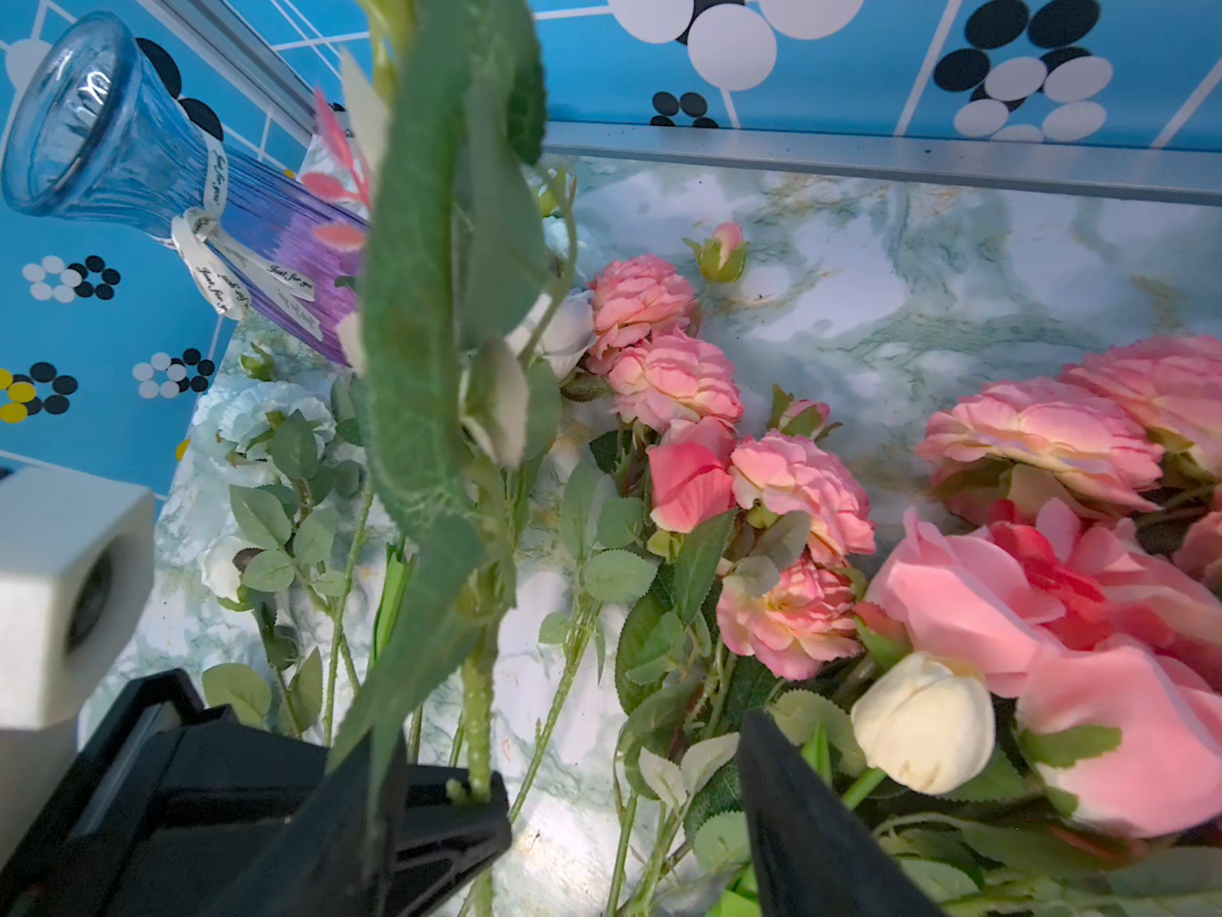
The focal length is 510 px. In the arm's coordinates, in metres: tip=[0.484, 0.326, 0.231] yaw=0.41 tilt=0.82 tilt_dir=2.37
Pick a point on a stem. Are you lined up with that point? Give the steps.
Stem: pixel (628, 816)
Going straight down, the gripper lands at: (692, 661)
Gap right in the image ≈ -0.044 m
Gap up in the image ≈ -0.079 m
Image right, in the arm's axes = (cos(yaw), sin(yaw)) = (cos(0.41), sin(0.41)) = (0.917, 0.399)
Image up, in the arm's axes = (-sin(yaw), cos(yaw)) = (-0.399, 0.917)
Move = gap right * image right + gap up * image up = -0.044 * (0.917, 0.399) + (-0.079) * (-0.399, 0.917) = (-0.009, -0.090) m
New position = tip + move = (0.484, 0.326) + (-0.009, -0.090) = (0.475, 0.236) m
Distance to move = sqrt((-0.009)^2 + (-0.090)^2) = 0.090 m
Lined up (within 0.02 m)? 0.090 >= 0.02, so no
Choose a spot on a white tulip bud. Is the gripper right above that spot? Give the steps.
White tulip bud: pixel (923, 714)
Going straight down, the gripper lands at: (692, 661)
Gap right in the image ≈ 0.081 m
Gap up in the image ≈ -0.008 m
Image right, in the arm's axes = (cos(yaw), sin(yaw)) = (cos(0.41), sin(0.41)) = (0.917, 0.399)
Image up, in the arm's axes = (-sin(yaw), cos(yaw)) = (-0.399, 0.917)
Move = gap right * image right + gap up * image up = 0.081 * (0.917, 0.399) + (-0.008) * (-0.399, 0.917) = (0.077, 0.025) m
New position = tip + move = (0.484, 0.326) + (0.077, 0.025) = (0.561, 0.351) m
Distance to move = sqrt(0.077^2 + 0.025^2) = 0.081 m
Lined up (within 0.02 m)? 0.081 >= 0.02, so no
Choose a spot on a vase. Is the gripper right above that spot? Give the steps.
Vase: pixel (104, 147)
Going straight down, the gripper lands at: (692, 661)
Gap right in the image ≈ -0.229 m
Gap up in the image ≈ 0.209 m
Image right, in the arm's axes = (cos(yaw), sin(yaw)) = (cos(0.41), sin(0.41)) = (0.917, 0.399)
Image up, in the arm's axes = (-sin(yaw), cos(yaw)) = (-0.399, 0.917)
Move = gap right * image right + gap up * image up = -0.229 * (0.917, 0.399) + 0.209 * (-0.399, 0.917) = (-0.293, 0.100) m
New position = tip + move = (0.484, 0.326) + (-0.293, 0.100) = (0.191, 0.426) m
Distance to move = sqrt((-0.293)^2 + 0.100^2) = 0.310 m
Lined up (within 0.02 m)? 0.310 >= 0.02, so no
